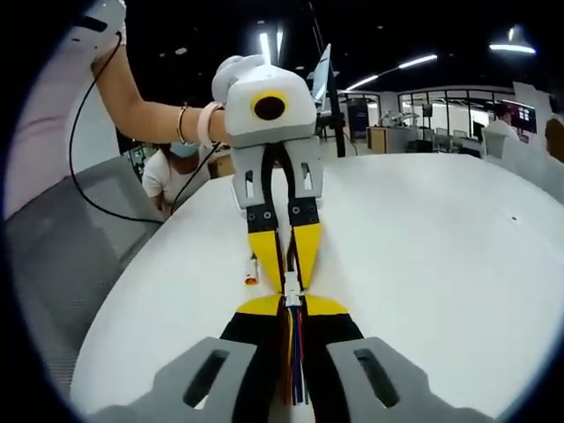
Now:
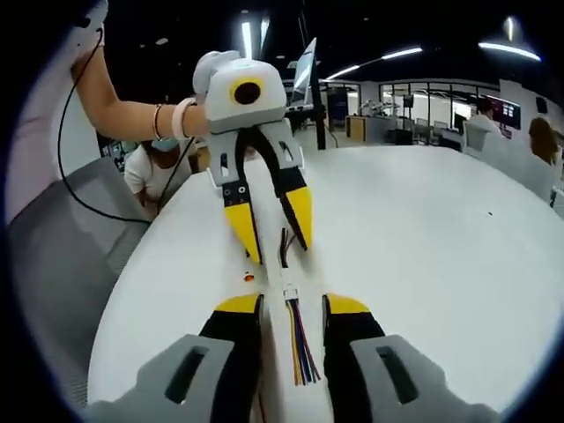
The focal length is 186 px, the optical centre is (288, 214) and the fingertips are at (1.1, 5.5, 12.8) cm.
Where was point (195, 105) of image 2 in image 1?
[221, 109]
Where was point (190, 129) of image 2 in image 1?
[216, 134]
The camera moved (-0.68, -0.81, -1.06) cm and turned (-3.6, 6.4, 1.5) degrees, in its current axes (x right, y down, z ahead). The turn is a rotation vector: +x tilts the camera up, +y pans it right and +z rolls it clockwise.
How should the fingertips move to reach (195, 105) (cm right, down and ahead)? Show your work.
Same point in image 1: (221, 109)
Lens distortion: too large to triangulate
Depth ≈ 19.0 cm
Right of the camera ≈ -12.2 cm
Down from the camera ≈ -14.4 cm
Offset = (right, down, depth) − fingertips = (-12.2, -14.4, 19.0) − (1.1, 5.5, 12.8) = (-13.3, -19.9, 6.2) cm
Is that point where the fingertips would close? no
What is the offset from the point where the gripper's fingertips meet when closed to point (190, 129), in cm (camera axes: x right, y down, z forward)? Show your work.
Same point in image 1: (216, 134)
Lens distortion: too large to triangulate
Depth ≈ 19.3 cm
Right of the camera ≈ -12.3 cm
Down from the camera ≈ -10.8 cm
Offset = (right, down, depth) − fingertips = (-12.3, -10.8, 19.3) − (1.1, 5.5, 12.8) = (-13.4, -16.3, 6.5) cm
Is that point where the fingertips would close? no
